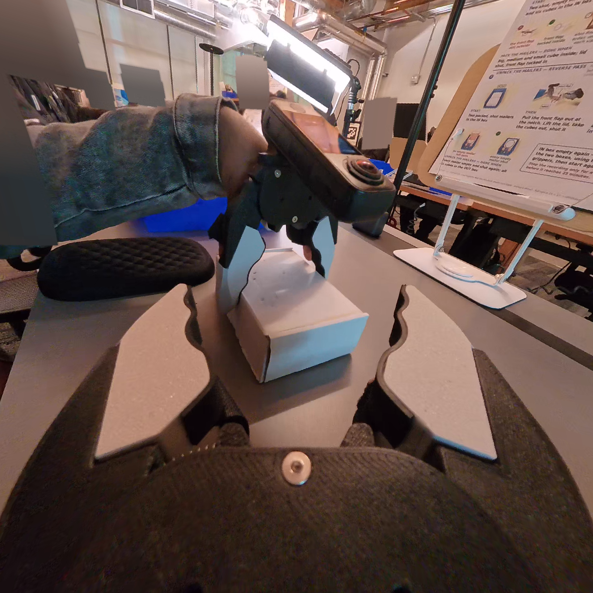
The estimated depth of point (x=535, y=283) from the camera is 265.4cm.
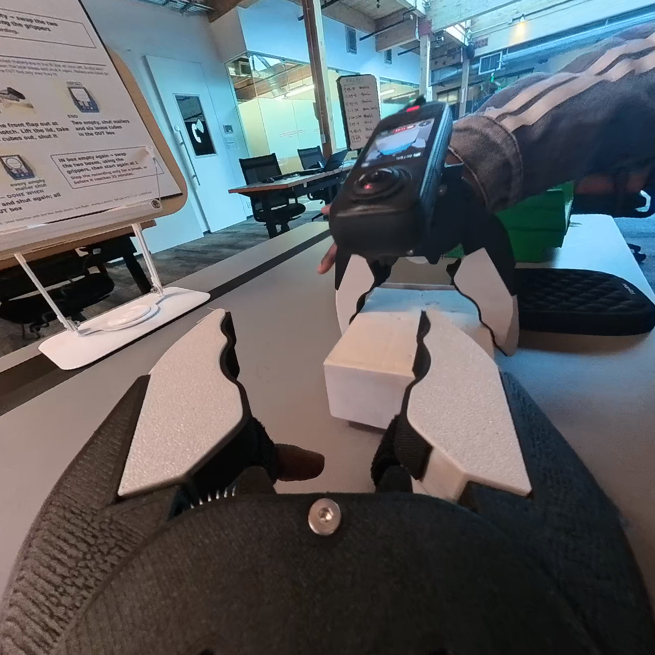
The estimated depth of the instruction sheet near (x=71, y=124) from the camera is 35.9cm.
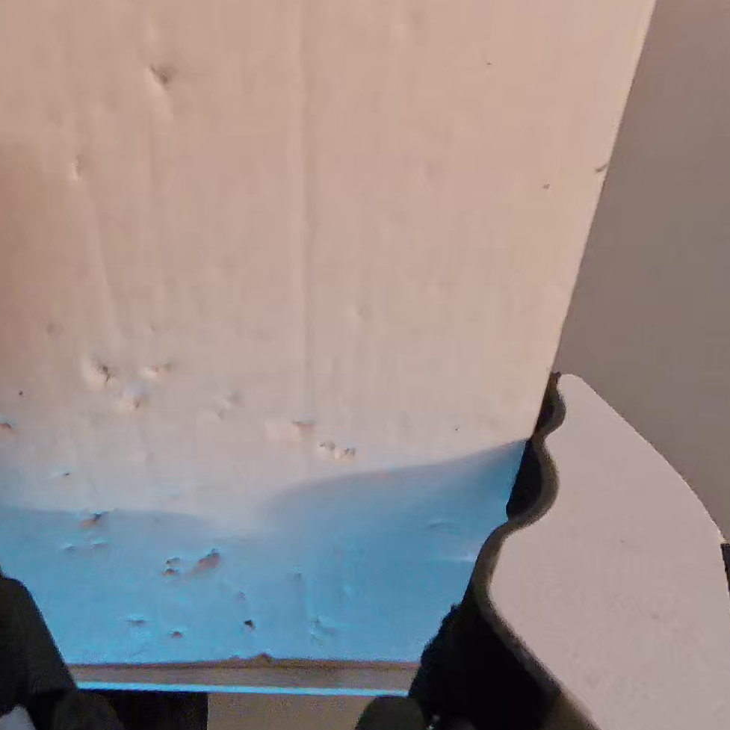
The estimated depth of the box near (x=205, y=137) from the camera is 7.4cm.
